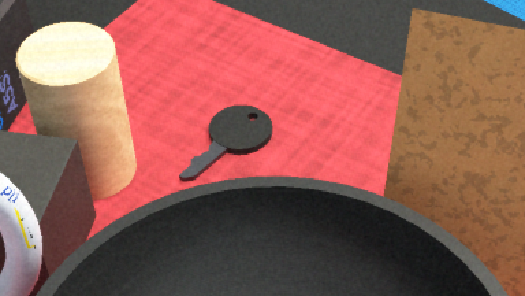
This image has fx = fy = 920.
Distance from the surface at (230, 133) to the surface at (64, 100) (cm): 7 centimetres
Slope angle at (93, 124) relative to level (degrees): 90°
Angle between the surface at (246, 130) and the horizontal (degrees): 0°
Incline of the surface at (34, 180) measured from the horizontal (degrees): 0°
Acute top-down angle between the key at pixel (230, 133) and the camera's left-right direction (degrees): 70°
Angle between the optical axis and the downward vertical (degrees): 45°
